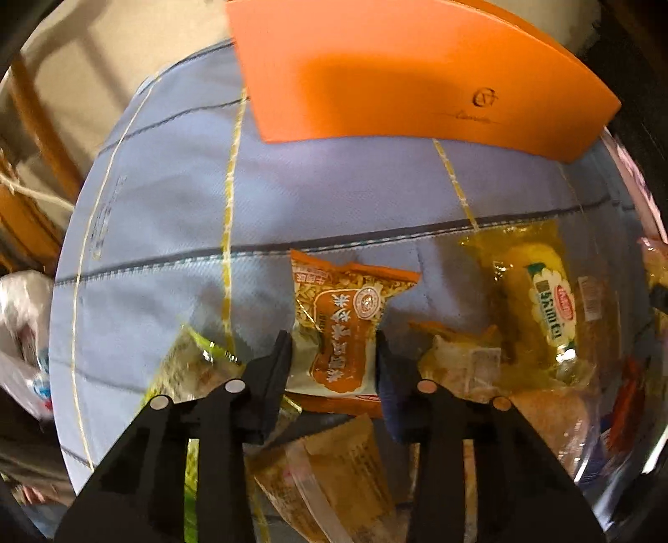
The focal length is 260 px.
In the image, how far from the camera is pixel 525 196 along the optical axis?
0.158 metres

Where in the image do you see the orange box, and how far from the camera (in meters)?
(400, 70), 0.116 meters

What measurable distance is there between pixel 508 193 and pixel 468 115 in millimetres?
68

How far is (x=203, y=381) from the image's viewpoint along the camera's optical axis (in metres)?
0.112

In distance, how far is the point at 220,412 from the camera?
0.212 ft

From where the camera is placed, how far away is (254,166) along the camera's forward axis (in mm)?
169

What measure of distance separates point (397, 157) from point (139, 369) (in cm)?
22.9

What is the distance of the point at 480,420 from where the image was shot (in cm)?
6.3

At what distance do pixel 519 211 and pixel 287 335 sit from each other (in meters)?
0.185

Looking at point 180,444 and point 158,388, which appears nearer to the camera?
point 180,444

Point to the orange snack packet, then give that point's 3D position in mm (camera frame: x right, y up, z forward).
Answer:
(344, 326), at (6, -21, 106)

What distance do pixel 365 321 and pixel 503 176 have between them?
0.566ft

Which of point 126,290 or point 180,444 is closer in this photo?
point 180,444

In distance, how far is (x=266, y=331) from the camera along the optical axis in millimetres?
133

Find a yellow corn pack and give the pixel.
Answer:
(538,301)

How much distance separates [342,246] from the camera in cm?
14.8

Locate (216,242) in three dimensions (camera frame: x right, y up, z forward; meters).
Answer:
(-0.072, 0.021, 0.150)

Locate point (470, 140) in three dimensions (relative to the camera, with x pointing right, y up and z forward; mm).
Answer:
(119, 115, 173)

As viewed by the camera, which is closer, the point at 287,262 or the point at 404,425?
the point at 404,425

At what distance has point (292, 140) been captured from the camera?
17.5 centimetres
